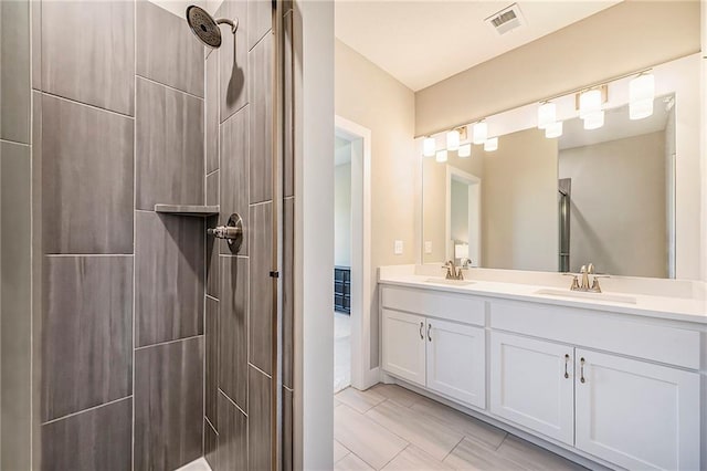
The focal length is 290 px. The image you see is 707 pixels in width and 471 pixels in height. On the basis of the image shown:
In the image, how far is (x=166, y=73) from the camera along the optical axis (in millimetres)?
1340

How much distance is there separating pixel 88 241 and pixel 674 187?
2880 millimetres

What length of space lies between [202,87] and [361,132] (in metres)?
1.19

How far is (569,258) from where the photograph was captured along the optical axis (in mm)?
1971

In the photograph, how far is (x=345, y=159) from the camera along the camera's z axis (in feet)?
16.0

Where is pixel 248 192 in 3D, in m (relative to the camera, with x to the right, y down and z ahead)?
(-0.41, -0.16, 1.12)

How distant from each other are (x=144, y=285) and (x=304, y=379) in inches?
34.8

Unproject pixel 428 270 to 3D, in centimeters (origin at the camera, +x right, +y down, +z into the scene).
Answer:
(69, 32, 267)

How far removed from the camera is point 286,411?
90 cm

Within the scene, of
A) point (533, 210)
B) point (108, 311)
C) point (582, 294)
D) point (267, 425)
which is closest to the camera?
point (267, 425)

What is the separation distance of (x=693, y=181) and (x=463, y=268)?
1.40 meters

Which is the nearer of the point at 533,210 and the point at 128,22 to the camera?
the point at 128,22

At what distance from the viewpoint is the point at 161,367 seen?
4.31 feet

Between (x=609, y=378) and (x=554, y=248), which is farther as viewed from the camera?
(x=554, y=248)

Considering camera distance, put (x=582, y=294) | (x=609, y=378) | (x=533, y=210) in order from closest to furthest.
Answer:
(x=609, y=378)
(x=582, y=294)
(x=533, y=210)

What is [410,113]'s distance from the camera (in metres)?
2.81

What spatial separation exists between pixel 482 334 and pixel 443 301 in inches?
12.5

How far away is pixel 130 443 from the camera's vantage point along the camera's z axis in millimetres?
1218

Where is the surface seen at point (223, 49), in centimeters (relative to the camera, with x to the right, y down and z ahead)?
(-59, -84, 131)

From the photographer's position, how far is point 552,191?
2094 mm

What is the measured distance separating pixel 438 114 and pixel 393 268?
1468 mm

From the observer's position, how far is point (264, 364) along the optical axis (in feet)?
3.29

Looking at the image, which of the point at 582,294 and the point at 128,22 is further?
the point at 582,294
